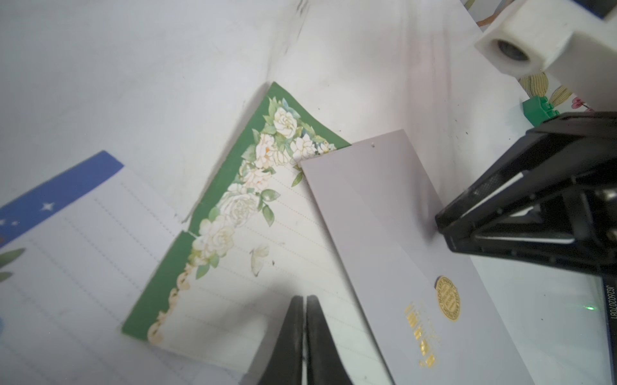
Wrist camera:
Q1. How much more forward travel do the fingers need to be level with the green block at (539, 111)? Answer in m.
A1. About 0.274 meters

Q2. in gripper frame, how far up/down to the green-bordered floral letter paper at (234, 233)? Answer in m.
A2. Up: 0.028 meters

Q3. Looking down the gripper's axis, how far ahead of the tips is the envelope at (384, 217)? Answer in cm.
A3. About 5.3 centimeters

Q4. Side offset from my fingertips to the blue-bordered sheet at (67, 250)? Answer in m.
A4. Left: 0.079 meters

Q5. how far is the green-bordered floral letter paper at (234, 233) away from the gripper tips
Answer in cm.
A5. About 4.5 centimeters

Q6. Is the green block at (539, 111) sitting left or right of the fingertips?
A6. Right

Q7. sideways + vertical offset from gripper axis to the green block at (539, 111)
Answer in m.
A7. Right: 0.351 meters, up: 0.038 meters

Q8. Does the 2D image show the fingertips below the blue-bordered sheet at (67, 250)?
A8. Yes

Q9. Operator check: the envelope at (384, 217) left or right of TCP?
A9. Right

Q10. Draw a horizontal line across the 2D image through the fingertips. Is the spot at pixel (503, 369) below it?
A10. Yes

